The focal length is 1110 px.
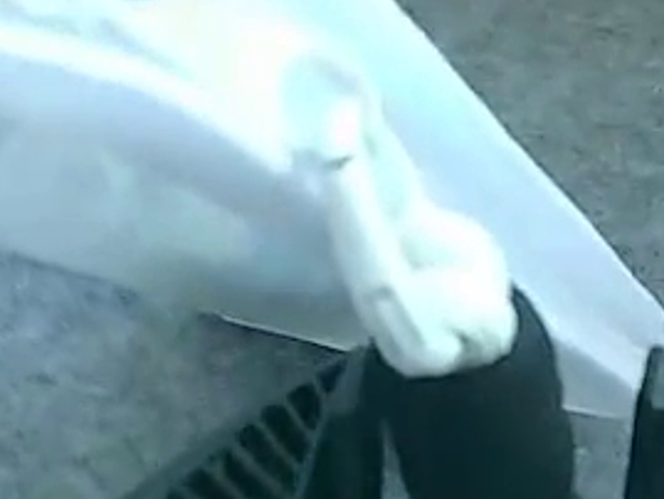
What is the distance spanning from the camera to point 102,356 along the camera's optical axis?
28.4 cm

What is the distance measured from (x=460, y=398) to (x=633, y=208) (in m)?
0.21

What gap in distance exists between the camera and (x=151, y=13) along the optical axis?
11.3cm

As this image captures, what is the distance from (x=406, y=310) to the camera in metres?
0.10

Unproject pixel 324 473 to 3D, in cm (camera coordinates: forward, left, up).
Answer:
(11.3, 0.1, -2.2)

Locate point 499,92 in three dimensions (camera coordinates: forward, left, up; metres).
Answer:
(0.343, -0.052, 0.049)

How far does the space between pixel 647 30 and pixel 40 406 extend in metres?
0.22

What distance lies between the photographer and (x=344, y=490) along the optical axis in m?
0.12

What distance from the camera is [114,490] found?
0.26m

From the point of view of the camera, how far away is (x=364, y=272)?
103mm

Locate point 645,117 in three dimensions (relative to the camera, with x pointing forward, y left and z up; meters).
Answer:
(0.328, -0.095, 0.040)

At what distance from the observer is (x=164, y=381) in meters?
0.28

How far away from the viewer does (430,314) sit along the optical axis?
104 mm

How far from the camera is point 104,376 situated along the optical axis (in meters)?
0.28
